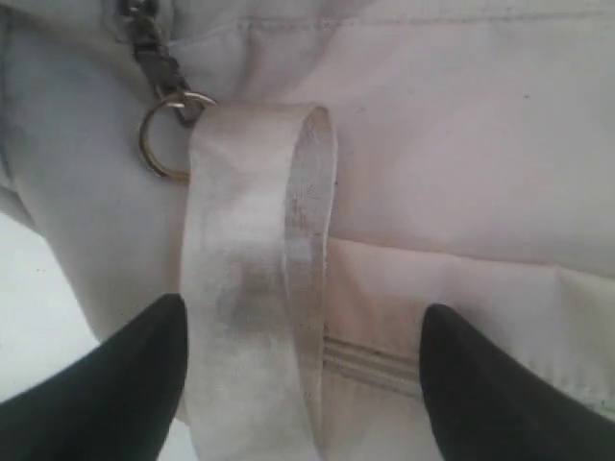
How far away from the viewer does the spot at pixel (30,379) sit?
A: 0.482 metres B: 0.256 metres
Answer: B
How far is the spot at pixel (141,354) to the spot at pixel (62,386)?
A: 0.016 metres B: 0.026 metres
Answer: A
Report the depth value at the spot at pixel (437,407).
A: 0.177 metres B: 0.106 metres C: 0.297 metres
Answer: B
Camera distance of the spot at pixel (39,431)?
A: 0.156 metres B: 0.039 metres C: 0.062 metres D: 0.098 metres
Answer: C
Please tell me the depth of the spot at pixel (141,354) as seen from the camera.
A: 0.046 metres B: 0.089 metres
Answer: B
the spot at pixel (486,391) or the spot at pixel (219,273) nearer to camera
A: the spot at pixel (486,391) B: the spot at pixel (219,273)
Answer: A
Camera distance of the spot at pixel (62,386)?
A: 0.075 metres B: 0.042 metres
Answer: A
